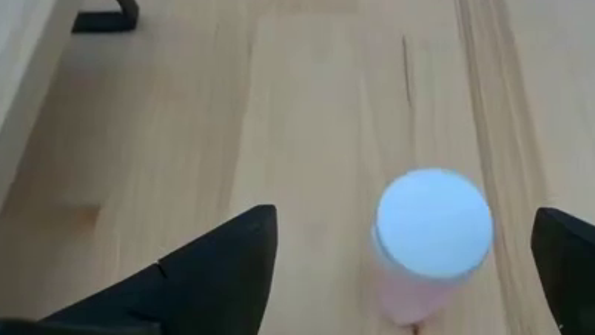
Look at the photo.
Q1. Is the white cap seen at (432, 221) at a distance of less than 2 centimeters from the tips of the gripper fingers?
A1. yes

